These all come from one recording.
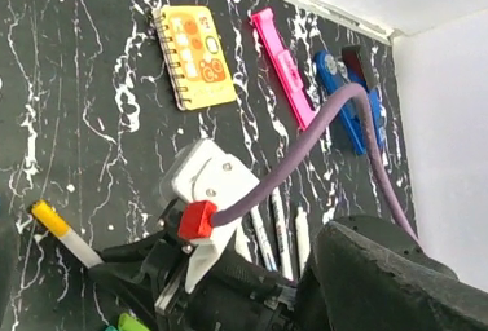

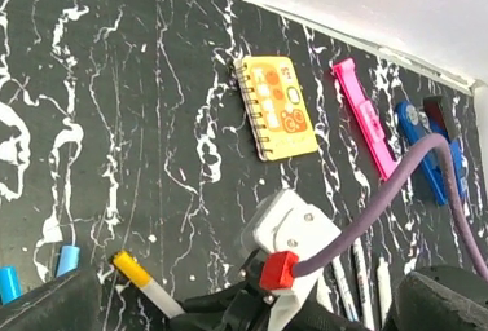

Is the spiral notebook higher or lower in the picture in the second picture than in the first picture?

Lower.

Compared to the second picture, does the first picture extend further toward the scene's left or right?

Right.

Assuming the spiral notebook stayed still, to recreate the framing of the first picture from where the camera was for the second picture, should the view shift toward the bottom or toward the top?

Toward the bottom.

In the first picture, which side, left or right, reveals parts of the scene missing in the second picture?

Right.

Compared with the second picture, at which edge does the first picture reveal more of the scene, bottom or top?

Bottom.

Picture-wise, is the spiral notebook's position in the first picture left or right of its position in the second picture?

Left.

